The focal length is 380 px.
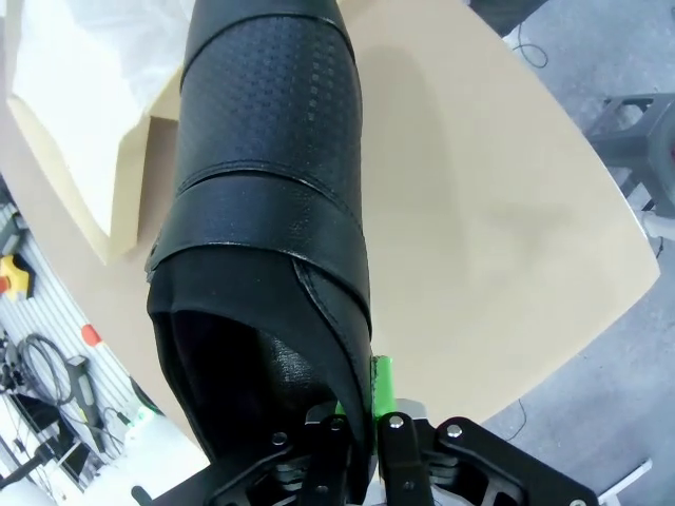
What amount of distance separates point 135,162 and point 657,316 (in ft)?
5.328

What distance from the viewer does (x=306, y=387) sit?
5.28 inches

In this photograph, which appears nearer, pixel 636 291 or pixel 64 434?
pixel 636 291

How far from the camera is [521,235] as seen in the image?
1.056ft

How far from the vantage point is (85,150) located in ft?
1.116

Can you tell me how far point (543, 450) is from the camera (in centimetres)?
129.4

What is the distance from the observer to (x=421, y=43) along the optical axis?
299mm

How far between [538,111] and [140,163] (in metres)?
0.353

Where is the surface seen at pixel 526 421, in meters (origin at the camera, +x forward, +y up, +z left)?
(1.277, -0.616, -0.745)

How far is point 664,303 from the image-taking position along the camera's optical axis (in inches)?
41.44

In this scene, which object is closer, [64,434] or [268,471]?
[268,471]

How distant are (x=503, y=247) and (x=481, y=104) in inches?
5.15

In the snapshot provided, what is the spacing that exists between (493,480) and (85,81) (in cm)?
39.2

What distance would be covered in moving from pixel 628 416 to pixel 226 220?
1.793m

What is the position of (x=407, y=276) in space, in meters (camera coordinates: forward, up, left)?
(0.354, -0.012, -0.067)

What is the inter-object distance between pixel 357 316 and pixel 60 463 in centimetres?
104.6

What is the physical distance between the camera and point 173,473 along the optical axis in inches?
20.97

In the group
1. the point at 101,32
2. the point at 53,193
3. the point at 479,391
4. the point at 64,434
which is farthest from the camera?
the point at 64,434

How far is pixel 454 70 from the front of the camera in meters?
0.299

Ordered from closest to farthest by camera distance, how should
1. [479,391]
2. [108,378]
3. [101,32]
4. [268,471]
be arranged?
1. [268,471]
2. [101,32]
3. [479,391]
4. [108,378]

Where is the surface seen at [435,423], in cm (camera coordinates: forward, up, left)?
(38.4, -17.5, -10.8)

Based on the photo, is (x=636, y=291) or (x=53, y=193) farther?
(x=53, y=193)

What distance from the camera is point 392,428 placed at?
0.323 feet
